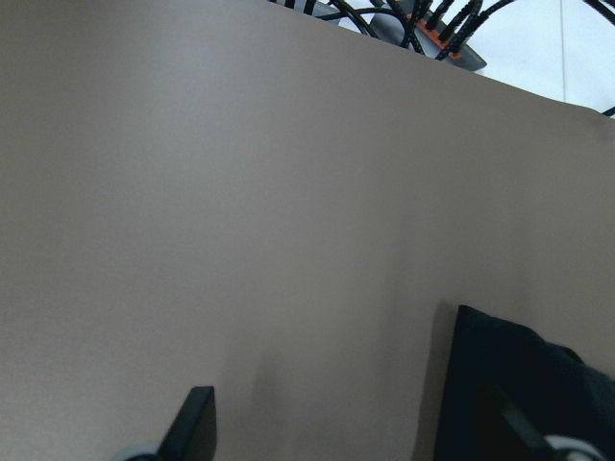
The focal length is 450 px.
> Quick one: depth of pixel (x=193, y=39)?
Around 25.4 cm
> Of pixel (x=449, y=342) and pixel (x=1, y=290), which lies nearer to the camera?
Pixel (x=1, y=290)
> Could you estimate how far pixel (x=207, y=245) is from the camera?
Around 21.2 cm
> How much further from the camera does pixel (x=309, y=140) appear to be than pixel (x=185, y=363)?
Around 6.1 cm
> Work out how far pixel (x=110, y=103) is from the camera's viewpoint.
Around 22.9 cm
